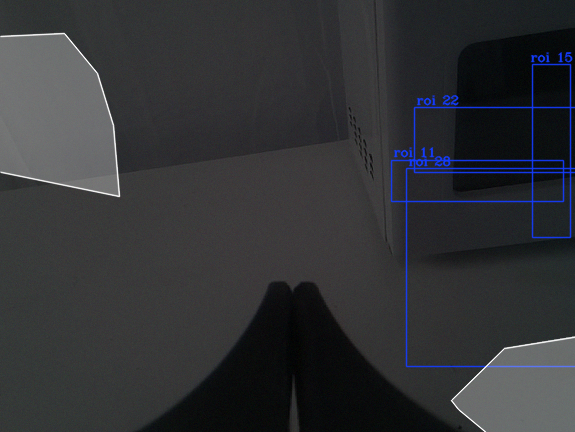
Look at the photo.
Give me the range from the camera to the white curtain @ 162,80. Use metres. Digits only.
0.617
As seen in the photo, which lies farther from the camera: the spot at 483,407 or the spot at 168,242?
spot at 168,242
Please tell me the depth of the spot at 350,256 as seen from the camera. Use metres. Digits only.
0.413
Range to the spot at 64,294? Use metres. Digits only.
0.441
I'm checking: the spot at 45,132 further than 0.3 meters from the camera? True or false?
True.
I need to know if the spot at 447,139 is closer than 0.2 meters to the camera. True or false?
False.
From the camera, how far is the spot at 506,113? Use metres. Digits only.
0.298
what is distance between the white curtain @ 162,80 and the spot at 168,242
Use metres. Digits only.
0.255
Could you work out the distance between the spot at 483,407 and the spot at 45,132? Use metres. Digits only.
0.659
